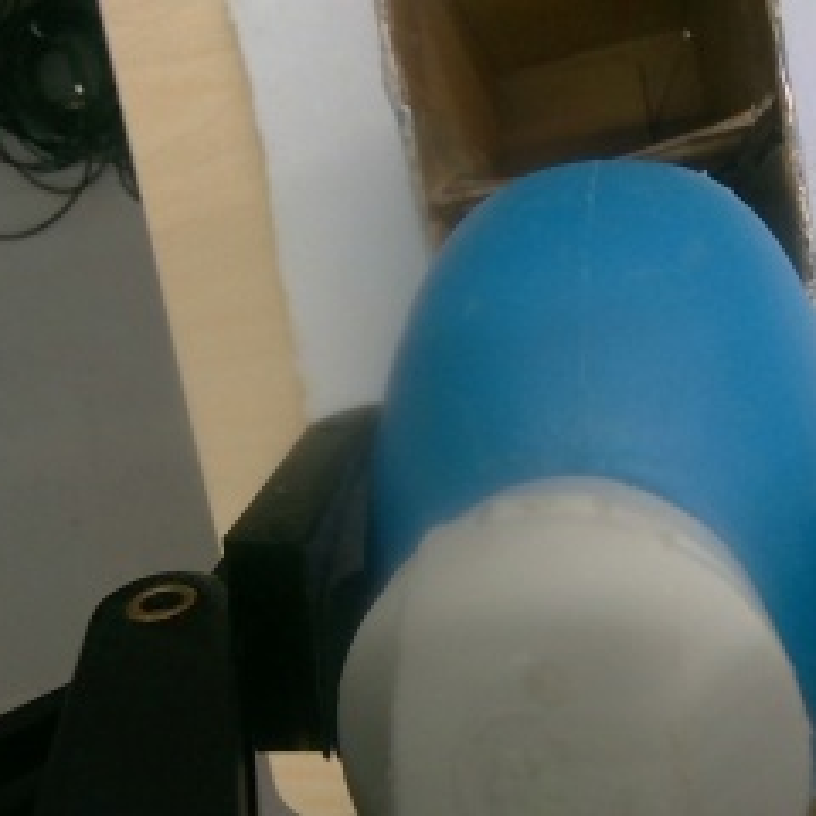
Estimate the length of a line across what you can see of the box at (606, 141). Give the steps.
Physical size ≈ 10.6 cm
Edge pixels: (409, 141), (787, 141)
Size in the image = 787 - 409 = 378 px
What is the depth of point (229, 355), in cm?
43.0
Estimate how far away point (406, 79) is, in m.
0.216
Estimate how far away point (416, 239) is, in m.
0.389
